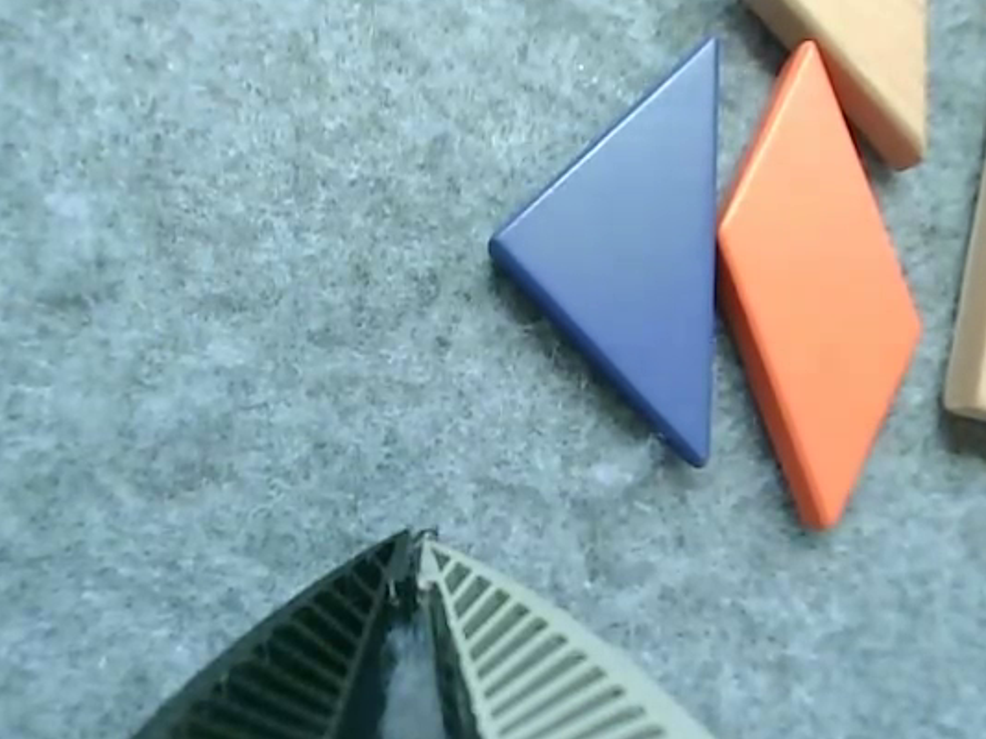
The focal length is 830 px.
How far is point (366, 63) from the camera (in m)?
0.133
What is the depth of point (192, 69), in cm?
13.2
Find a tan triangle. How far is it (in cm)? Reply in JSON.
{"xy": [868, 34], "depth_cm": 12.7}
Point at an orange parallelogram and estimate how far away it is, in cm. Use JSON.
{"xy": [817, 302], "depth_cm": 12.7}
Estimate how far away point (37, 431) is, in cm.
12.9
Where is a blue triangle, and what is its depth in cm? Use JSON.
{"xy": [610, 248], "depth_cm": 12.5}
